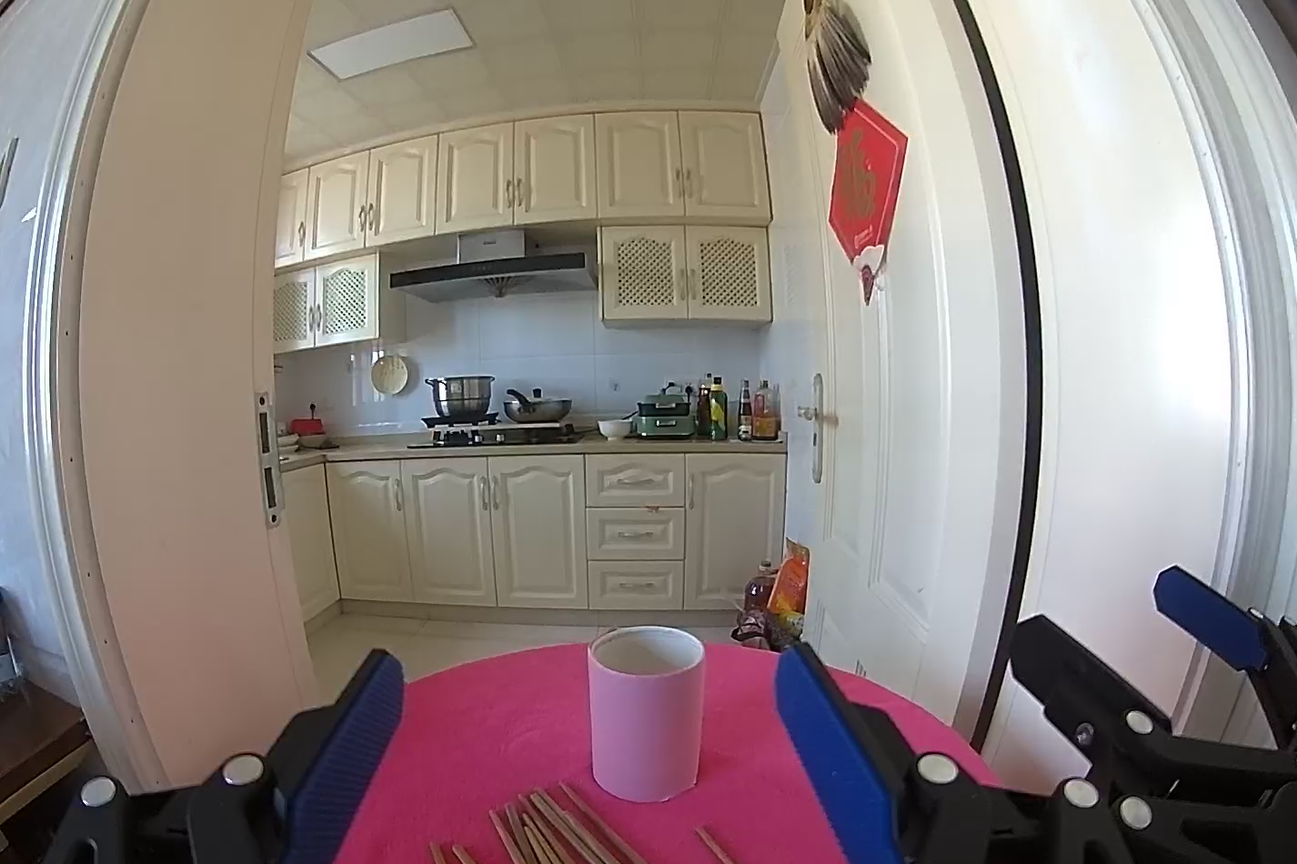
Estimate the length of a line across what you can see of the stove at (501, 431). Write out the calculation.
True size ≈ 66.9 cm
Endpoints: (430, 433), (574, 429)
Apparent size = sqrt((574 - 430)^2 + (433 - 429)^2) = 144 px
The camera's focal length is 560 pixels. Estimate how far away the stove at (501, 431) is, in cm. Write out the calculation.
Distance = focal length * true size / apparent size = 560 * 66.9 / 144 = 260.2 cm
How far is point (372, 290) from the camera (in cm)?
246.1
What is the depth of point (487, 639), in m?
2.281
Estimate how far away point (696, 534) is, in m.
2.266
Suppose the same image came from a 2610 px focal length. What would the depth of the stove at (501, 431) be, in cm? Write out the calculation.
Distance = focal length * true size / apparent size = 2610 * 66.9 / 144 = 1212.6 cm
